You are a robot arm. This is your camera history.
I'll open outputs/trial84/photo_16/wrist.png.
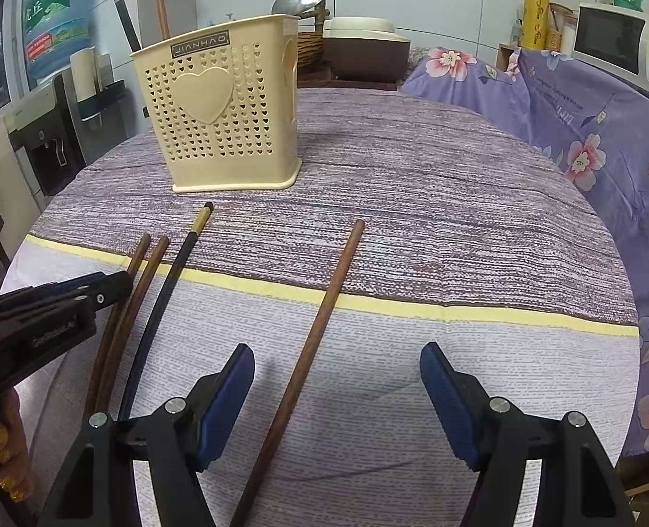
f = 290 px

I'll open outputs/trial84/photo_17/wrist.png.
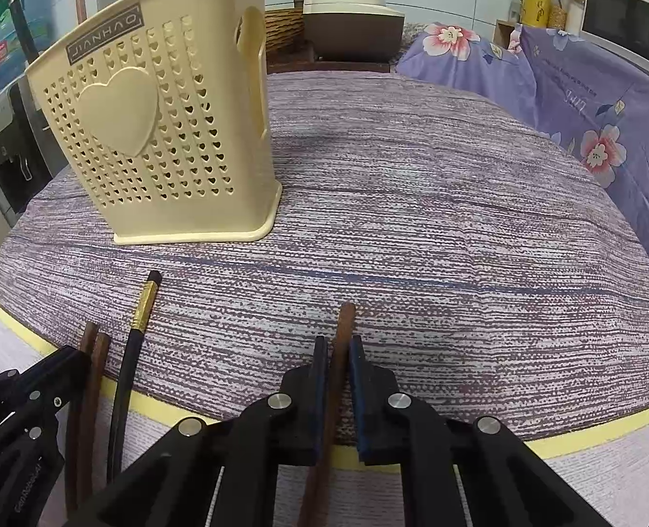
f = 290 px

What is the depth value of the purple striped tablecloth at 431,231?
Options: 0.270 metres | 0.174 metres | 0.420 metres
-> 0.174 metres
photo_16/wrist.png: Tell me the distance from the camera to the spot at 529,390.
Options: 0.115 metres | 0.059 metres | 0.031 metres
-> 0.115 metres
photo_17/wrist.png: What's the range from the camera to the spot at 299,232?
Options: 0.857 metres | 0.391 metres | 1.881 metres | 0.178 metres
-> 0.178 metres
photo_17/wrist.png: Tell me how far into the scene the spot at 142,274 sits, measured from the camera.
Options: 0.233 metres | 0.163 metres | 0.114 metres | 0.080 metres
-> 0.163 metres
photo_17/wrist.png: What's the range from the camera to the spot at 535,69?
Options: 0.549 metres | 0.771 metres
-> 0.549 metres
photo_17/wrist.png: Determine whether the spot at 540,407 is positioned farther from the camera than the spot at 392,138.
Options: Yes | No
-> No
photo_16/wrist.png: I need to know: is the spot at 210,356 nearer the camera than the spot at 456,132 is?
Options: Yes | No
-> Yes
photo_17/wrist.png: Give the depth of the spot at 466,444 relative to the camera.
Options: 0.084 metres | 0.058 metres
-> 0.058 metres
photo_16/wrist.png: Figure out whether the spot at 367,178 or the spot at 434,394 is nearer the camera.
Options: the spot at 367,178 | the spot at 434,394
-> the spot at 434,394
